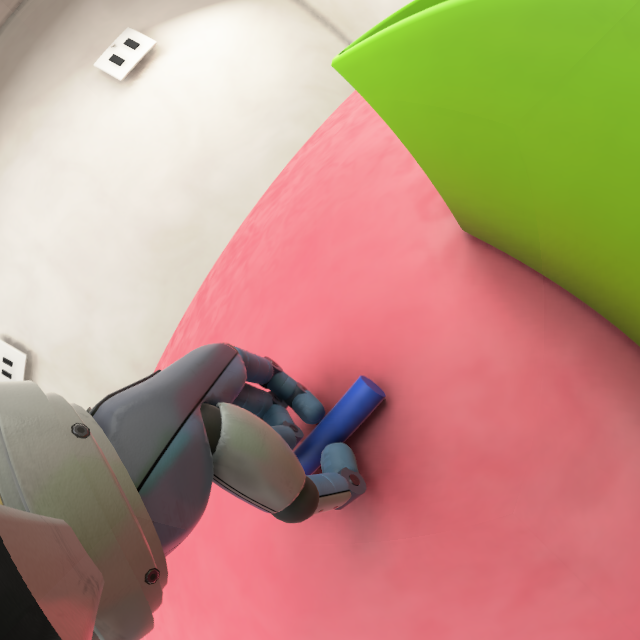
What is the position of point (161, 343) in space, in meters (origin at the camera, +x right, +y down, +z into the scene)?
(-0.796, 0.118, 1.281)

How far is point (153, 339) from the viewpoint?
1254 millimetres

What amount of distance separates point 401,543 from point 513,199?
0.137 m

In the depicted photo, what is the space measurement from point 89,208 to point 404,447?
137.1 cm

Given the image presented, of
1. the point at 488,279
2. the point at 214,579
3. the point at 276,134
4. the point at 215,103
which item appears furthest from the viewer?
the point at 276,134

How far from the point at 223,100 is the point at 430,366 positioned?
1317 mm

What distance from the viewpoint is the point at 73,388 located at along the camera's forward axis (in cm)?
113.4

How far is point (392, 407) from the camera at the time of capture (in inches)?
5.04

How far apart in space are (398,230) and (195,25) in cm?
142.4

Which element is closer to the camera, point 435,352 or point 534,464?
point 534,464

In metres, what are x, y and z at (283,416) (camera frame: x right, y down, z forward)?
(-0.018, 0.048, 0.135)

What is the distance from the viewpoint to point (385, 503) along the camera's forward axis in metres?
0.106

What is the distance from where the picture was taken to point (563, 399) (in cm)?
7.4

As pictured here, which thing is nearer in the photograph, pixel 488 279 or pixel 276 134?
pixel 488 279

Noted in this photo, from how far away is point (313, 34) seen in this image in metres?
0.872

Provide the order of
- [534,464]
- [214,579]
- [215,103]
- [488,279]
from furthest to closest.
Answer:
[215,103] → [214,579] → [488,279] → [534,464]

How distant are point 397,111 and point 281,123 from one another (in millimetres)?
1284

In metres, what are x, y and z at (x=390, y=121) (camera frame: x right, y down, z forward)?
(0.027, -0.076, 0.089)

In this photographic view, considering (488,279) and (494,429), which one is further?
(488,279)

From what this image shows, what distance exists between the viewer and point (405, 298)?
0.152 metres

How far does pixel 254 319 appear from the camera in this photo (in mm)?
276

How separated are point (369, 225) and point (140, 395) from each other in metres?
0.190

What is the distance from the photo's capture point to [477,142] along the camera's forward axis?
0.062 metres
